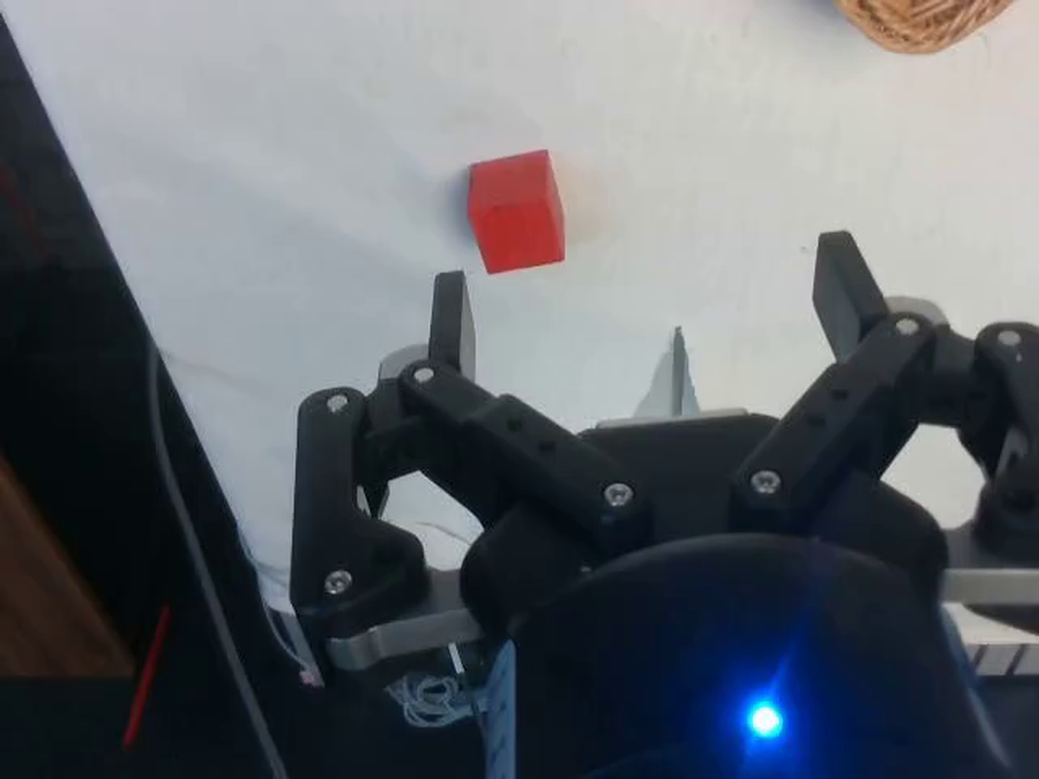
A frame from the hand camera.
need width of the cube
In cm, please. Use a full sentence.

The physical width of the cube comes out to 5.8 cm.

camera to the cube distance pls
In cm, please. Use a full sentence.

The scene depth at the cube is 57.5 cm.

